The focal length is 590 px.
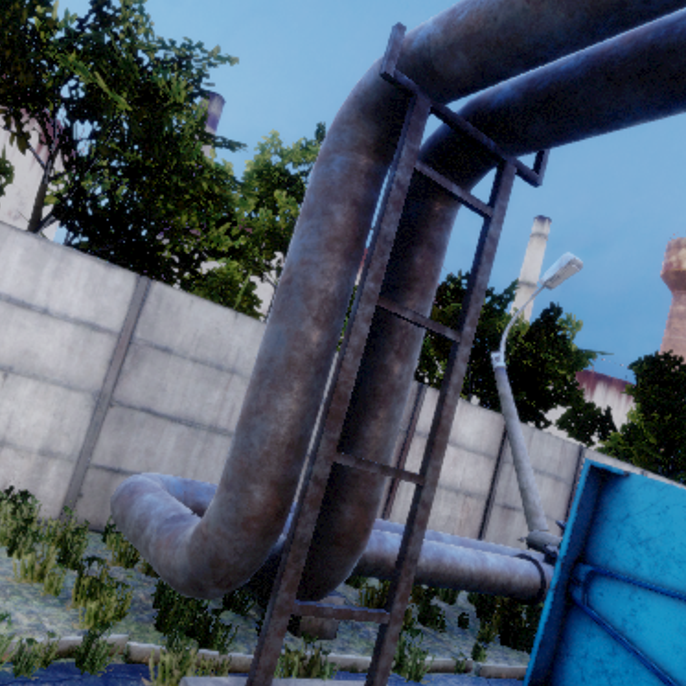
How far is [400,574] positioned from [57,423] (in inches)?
221

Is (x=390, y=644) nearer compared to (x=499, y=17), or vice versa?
(x=499, y=17)

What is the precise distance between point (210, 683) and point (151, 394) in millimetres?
5406

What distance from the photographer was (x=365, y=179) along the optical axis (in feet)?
15.0

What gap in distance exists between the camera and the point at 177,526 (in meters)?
4.83

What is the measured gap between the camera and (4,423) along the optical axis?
291 inches

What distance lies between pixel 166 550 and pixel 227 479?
3.21 feet

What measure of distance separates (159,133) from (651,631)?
9660 millimetres

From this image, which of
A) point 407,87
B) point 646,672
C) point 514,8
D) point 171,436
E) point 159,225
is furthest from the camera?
point 159,225

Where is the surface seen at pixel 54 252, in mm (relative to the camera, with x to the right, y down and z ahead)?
(-3970, -1241, 7675)

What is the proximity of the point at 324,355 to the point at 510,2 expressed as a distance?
8.25ft

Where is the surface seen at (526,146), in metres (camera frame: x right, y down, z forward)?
(1.36, -1.49, 4.61)

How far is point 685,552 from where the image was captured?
20.6 feet

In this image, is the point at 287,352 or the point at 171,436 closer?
the point at 287,352

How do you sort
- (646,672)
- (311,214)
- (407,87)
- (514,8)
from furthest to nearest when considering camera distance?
(646,672) > (311,214) > (407,87) > (514,8)

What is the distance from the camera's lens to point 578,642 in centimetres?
702

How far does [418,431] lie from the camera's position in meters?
11.9

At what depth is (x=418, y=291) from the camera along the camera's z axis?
4.97 meters

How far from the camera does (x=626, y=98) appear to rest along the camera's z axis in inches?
154

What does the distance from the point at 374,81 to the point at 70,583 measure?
5.76m

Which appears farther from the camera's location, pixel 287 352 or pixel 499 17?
pixel 287 352

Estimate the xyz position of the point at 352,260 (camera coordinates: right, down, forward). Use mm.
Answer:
(52, -640, 4550)

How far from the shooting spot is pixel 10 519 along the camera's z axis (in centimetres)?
666
